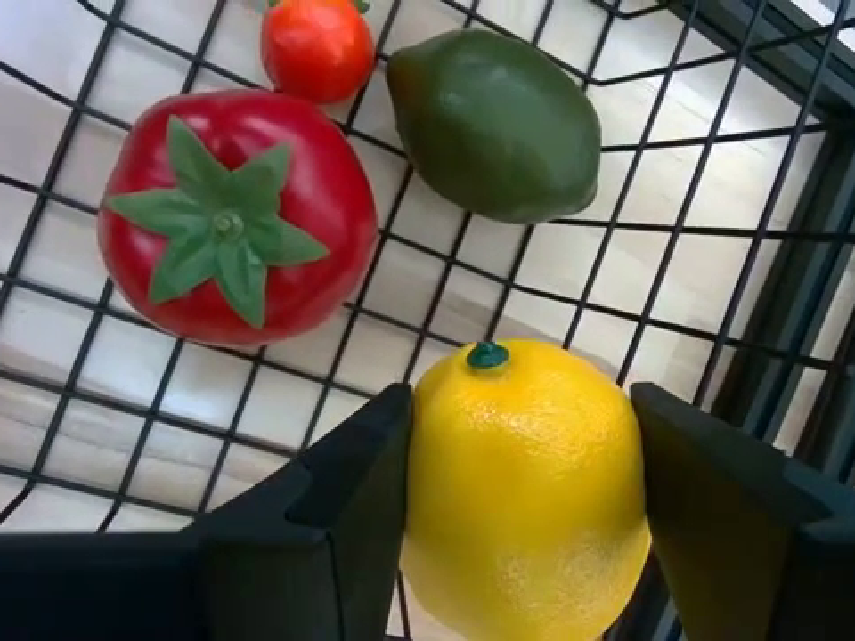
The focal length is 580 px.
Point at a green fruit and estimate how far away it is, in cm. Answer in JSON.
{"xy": [492, 121], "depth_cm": 16.6}
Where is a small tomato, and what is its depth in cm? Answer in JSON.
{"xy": [317, 45], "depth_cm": 16.9}
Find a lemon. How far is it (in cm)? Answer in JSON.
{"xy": [522, 467], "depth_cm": 8.9}
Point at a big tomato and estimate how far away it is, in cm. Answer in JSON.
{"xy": [236, 214], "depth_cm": 13.2}
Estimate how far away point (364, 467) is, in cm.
7.3
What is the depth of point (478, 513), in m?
0.089
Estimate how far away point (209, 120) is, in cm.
13.8
